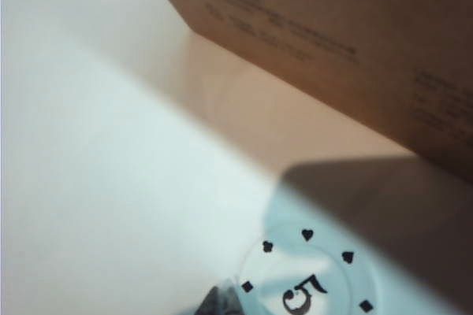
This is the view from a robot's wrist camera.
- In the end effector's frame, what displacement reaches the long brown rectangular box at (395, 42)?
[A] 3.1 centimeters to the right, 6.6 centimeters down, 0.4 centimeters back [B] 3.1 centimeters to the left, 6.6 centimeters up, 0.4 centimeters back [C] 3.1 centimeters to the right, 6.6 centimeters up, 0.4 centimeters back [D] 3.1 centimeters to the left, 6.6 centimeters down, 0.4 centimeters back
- C
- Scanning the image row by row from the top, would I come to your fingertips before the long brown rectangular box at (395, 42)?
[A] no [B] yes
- A
